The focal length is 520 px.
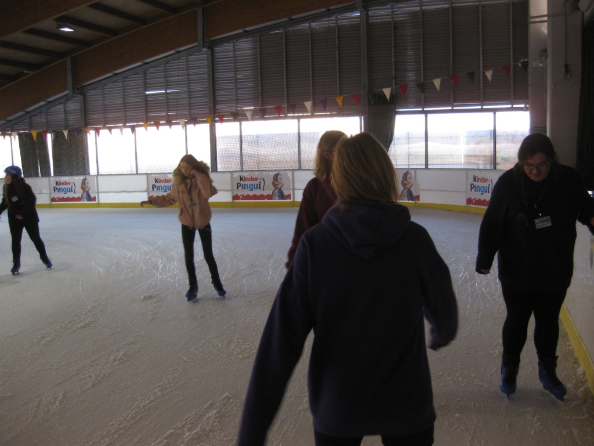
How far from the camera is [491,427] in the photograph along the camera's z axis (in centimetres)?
236

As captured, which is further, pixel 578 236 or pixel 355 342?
pixel 578 236

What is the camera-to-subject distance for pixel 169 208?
49.9 ft

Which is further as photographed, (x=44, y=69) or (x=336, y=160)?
(x=44, y=69)

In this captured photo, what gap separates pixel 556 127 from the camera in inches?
204

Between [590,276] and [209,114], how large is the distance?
46.0 feet

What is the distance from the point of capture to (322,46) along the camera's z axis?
1461cm

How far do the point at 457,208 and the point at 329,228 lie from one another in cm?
1118

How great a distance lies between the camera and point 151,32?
15.7m

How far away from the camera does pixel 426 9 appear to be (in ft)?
44.7

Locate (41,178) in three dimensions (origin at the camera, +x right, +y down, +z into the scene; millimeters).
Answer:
(-8265, -1435, 16938)

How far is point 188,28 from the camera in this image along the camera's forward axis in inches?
604

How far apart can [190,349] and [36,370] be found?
0.92 m

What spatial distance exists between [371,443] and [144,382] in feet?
4.50

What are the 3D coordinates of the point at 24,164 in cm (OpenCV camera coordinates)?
(-943, -204, 1812)

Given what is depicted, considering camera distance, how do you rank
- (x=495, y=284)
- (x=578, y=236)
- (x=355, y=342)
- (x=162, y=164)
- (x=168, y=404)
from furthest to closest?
(x=162, y=164) → (x=495, y=284) → (x=578, y=236) → (x=168, y=404) → (x=355, y=342)

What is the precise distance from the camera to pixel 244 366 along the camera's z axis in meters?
3.17

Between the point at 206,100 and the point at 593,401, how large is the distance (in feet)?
48.4

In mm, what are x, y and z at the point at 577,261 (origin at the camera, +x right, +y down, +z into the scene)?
(1815, 246, 3389)

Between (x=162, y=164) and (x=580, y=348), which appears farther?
(x=162, y=164)

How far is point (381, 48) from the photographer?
46.1 feet

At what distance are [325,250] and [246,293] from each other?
3.80 meters

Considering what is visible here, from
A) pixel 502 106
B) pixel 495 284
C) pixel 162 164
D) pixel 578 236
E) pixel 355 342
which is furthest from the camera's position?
pixel 162 164
